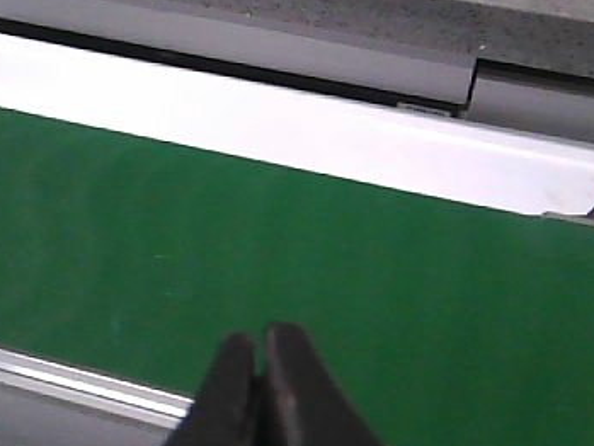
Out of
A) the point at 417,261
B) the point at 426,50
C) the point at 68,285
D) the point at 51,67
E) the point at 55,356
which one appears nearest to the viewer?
the point at 55,356

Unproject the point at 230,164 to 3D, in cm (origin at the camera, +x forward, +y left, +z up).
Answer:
(42.1, 3.4, 3.0)

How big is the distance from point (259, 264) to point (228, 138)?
206 mm

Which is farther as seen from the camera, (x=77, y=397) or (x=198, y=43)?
(x=198, y=43)

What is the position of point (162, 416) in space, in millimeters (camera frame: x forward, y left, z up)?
(320, 51, -72)

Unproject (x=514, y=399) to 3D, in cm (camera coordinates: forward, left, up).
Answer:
(32.5, -8.1, -6.5)

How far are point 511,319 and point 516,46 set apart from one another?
24.7cm

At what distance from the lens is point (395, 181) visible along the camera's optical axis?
53.9 cm

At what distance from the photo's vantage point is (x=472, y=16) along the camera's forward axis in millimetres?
539

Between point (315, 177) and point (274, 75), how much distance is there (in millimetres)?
222

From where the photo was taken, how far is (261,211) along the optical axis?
0.396 meters

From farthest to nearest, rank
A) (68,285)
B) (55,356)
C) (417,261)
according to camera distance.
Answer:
(417,261), (68,285), (55,356)

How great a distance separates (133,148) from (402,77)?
0.241 meters

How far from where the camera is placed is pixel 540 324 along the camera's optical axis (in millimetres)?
355

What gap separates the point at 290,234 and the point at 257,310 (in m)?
0.050

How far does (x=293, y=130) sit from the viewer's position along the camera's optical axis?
573mm

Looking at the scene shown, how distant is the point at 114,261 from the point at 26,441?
0.083 metres

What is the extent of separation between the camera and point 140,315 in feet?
1.115

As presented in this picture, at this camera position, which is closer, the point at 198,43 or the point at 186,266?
the point at 186,266

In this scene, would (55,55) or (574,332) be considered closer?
(574,332)

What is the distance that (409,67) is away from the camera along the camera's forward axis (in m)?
0.586

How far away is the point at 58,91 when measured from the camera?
1.933 feet

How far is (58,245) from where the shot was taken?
367mm
